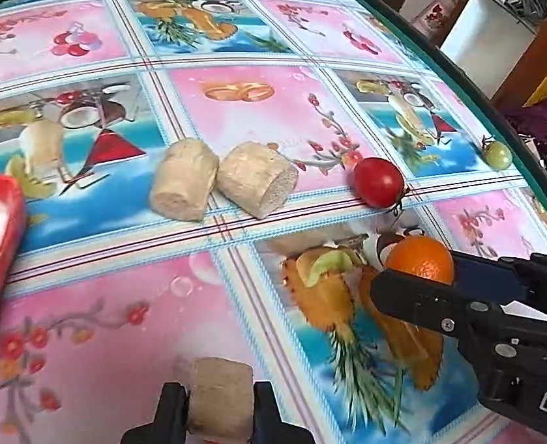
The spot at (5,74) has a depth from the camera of 23cm.
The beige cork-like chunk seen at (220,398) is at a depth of 10cm.
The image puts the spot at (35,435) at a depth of 12cm.
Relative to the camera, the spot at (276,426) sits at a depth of 9cm.
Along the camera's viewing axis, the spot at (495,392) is 9cm out.
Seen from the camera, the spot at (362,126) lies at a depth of 30cm.
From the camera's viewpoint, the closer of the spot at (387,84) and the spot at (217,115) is the spot at (217,115).
